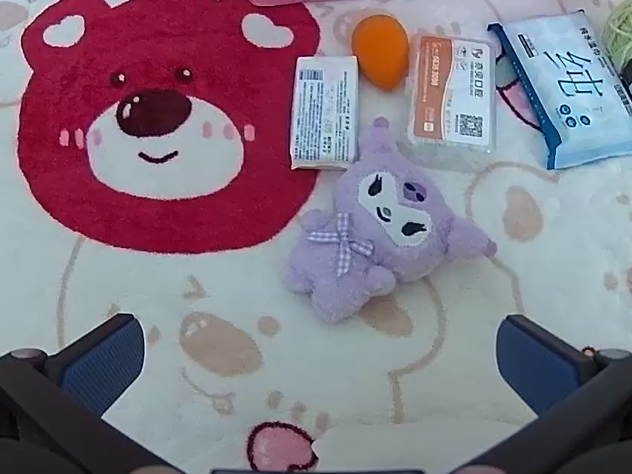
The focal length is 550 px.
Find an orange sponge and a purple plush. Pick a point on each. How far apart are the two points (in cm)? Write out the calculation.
Orange sponge: at (381, 47), depth: about 36.2 cm
Purple plush: at (389, 230), depth: about 30.0 cm
Difference across the image: about 11.9 cm
Depth difference = 36.2 - 30.0 = 6.2 cm
Total distance = sqrt(difference across the image^2 + depth difference^2) = sqrt(11.9^2 + 6.2^2) = 13.4 cm
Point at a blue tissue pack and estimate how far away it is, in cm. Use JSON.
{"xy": [587, 116], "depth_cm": 33.7}
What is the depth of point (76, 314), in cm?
31.9
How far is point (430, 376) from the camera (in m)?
0.30
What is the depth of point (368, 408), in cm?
29.1
